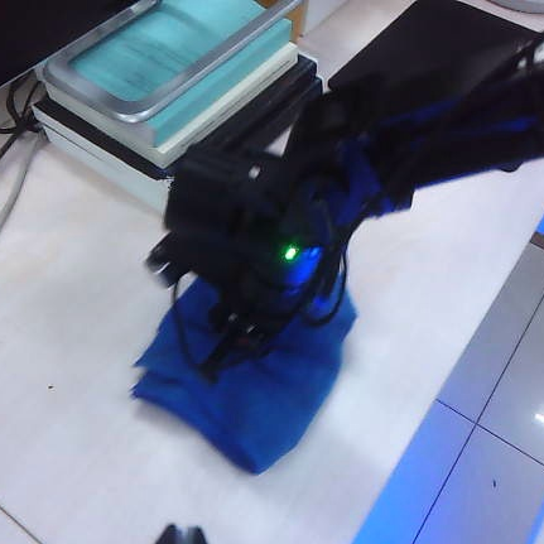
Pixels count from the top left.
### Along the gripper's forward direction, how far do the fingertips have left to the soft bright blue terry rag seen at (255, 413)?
roughly 33.4 cm

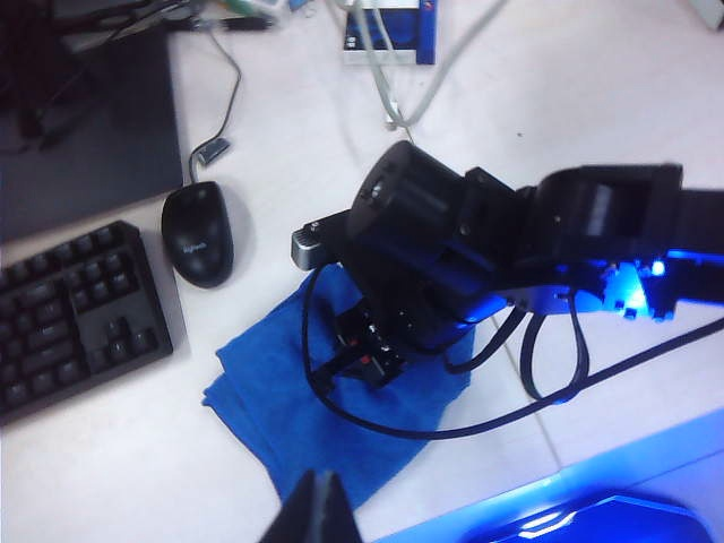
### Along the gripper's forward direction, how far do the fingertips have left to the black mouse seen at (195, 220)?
roughly 37.6 cm

